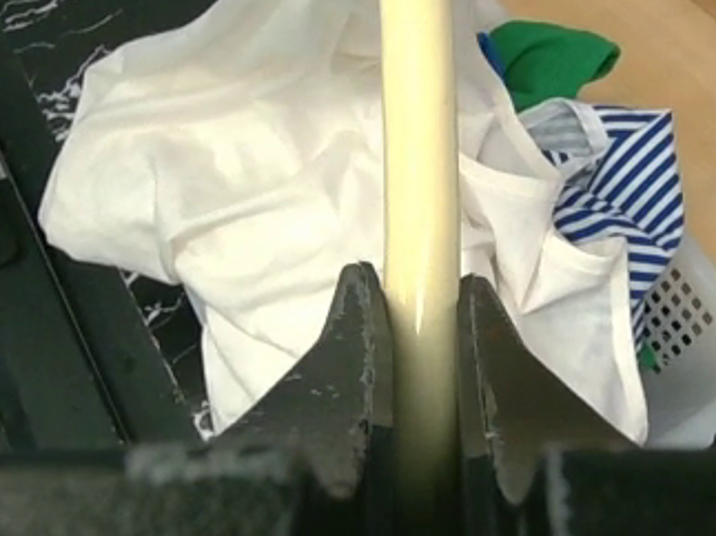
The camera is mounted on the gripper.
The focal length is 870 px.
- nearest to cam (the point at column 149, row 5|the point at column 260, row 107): The point at column 260, row 107
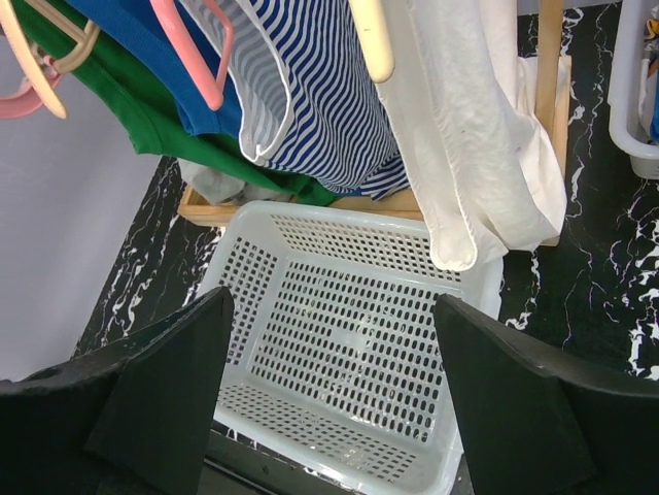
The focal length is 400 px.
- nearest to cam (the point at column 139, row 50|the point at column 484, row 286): The point at column 139, row 50
